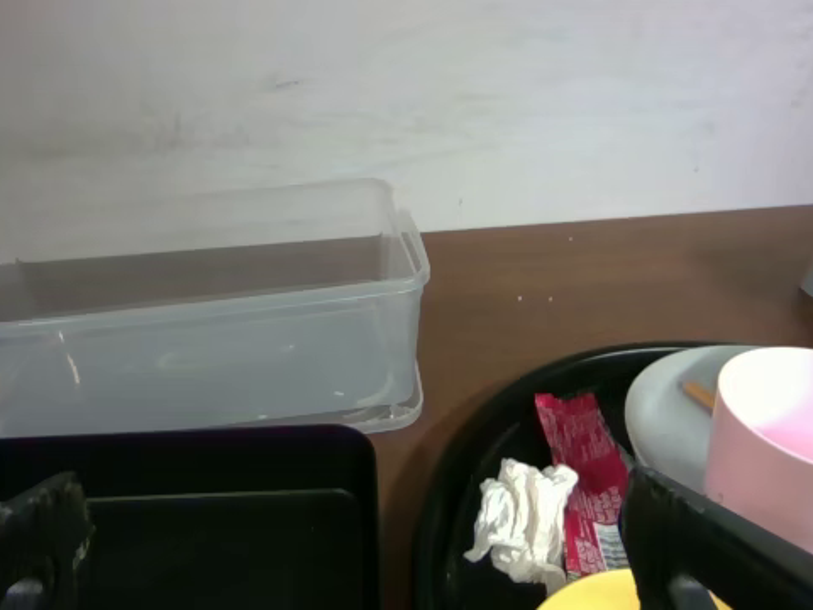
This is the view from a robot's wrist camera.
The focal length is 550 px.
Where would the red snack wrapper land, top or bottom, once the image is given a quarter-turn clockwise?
Bottom
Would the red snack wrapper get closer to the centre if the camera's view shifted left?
No
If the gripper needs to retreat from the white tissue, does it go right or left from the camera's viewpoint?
Left
